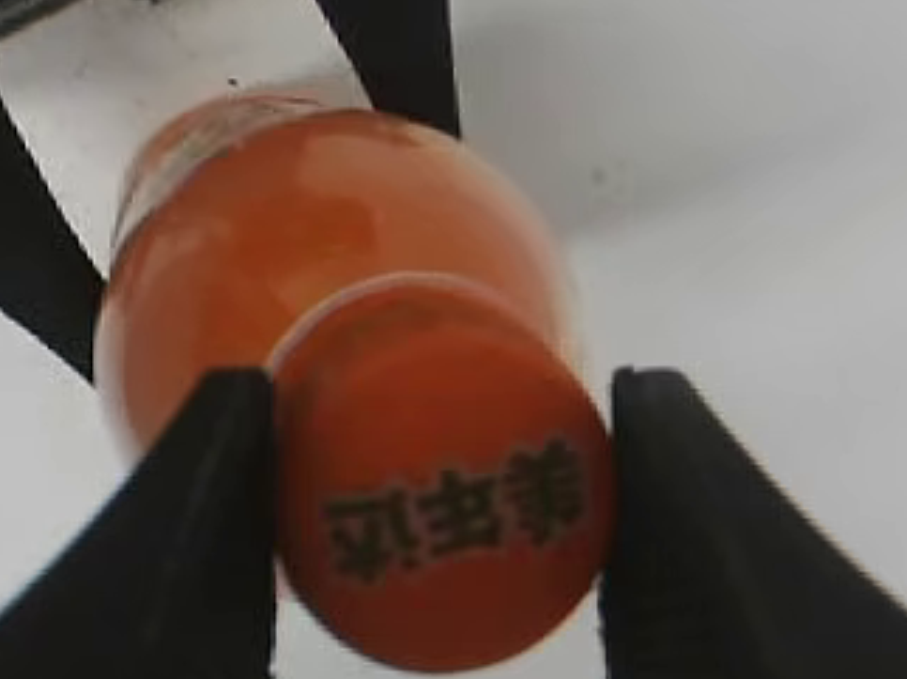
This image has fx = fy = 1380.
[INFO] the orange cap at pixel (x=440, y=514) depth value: 4 inches
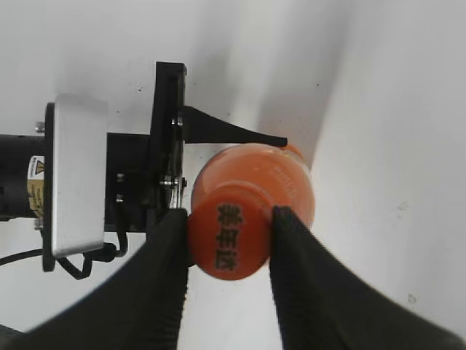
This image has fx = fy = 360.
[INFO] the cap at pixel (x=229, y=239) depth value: 5 inches
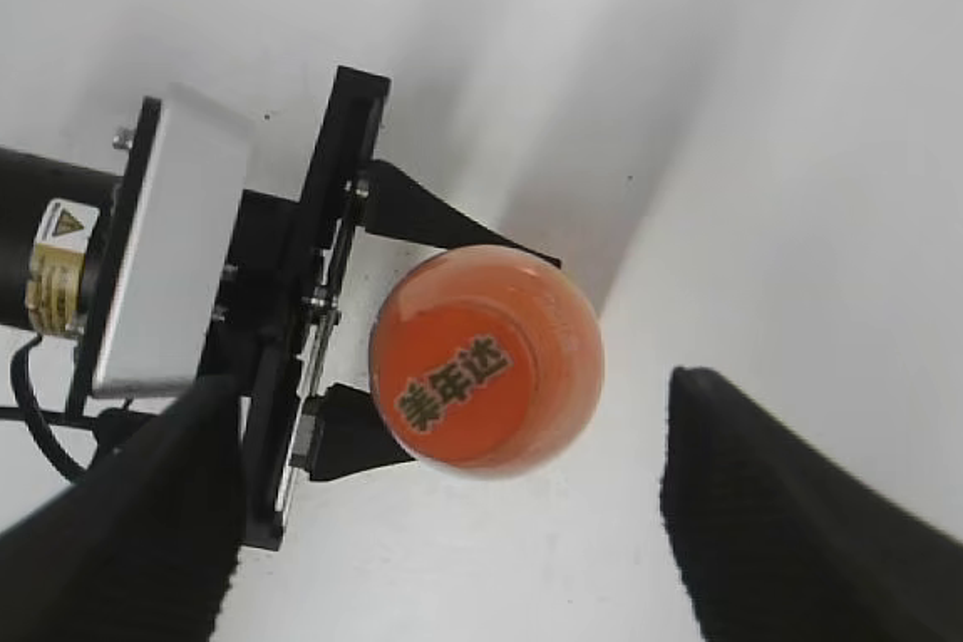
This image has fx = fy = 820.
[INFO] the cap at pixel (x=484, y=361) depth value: 6 inches
